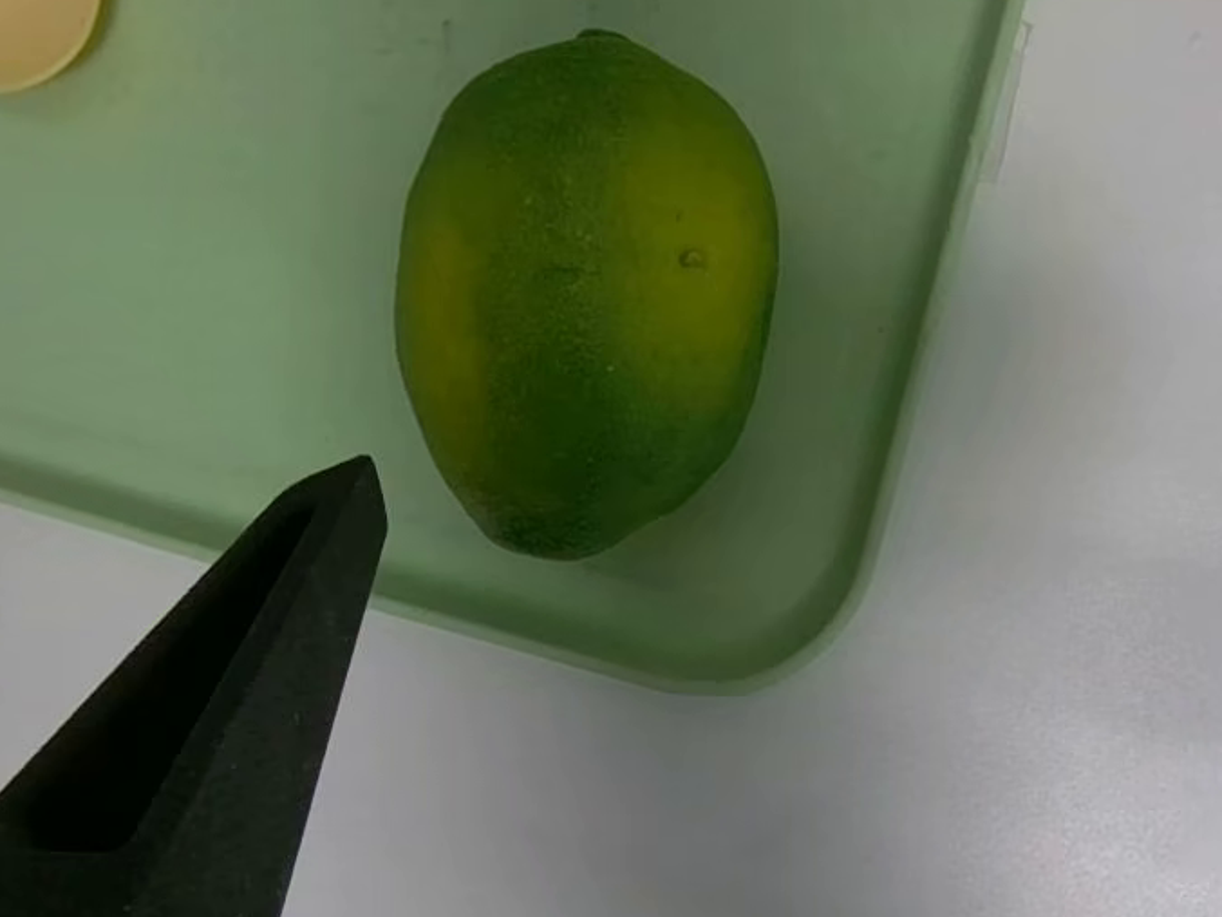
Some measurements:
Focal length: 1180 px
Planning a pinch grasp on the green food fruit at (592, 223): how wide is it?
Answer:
roughly 57 mm
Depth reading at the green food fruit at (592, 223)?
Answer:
roughly 169 mm
